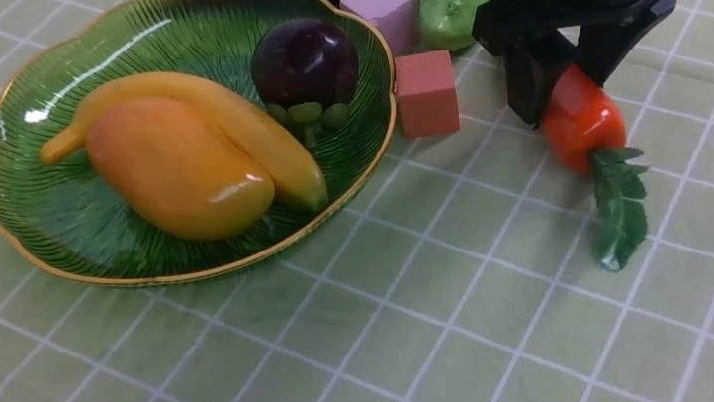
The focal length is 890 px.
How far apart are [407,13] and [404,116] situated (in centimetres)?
8.2

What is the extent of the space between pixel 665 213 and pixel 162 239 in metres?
0.277

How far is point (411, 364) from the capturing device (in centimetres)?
44.6

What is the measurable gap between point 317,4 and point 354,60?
0.065m

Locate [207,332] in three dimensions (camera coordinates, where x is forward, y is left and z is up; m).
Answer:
(0.474, 0.079, -0.069)

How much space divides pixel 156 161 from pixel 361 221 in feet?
0.377

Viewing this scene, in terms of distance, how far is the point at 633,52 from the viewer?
56.0 centimetres

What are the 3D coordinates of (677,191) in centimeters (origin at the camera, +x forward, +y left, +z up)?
(48.4, -17.6, 0.5)

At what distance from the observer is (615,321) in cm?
44.4

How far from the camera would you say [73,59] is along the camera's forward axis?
22.47 inches

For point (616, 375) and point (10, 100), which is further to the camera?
point (10, 100)

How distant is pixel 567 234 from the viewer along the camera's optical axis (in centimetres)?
48.1

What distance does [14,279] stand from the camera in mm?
502

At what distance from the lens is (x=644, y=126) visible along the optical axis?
519mm

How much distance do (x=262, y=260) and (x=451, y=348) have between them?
10.6cm

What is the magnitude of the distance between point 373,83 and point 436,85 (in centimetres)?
4.4

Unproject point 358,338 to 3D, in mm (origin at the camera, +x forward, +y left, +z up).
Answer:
(461, -1, -71)

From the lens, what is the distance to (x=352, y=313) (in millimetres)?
471

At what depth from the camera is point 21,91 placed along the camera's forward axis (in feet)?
1.802
